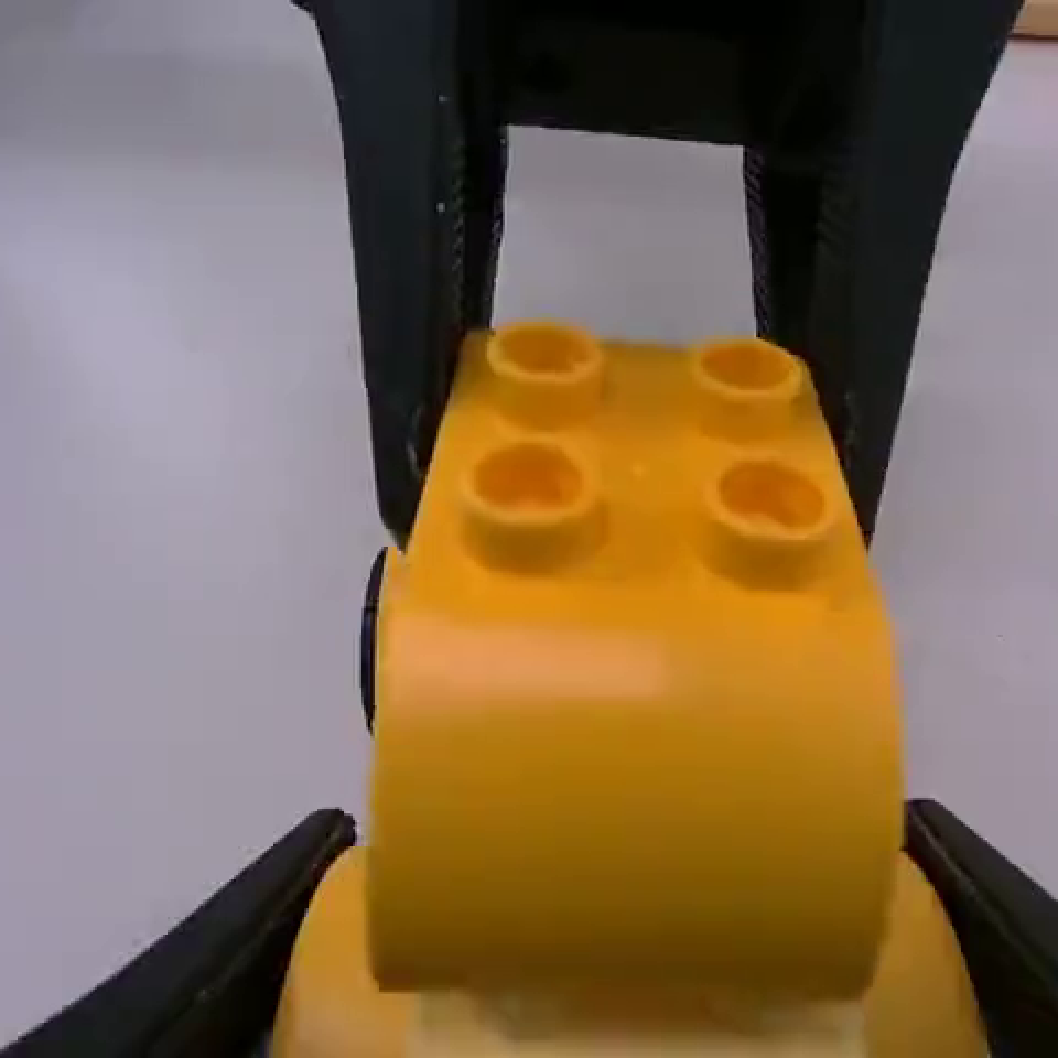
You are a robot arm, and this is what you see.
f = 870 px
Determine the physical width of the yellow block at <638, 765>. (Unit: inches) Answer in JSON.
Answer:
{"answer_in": 1.3}
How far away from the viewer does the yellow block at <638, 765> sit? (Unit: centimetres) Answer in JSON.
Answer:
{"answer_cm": 5.2}
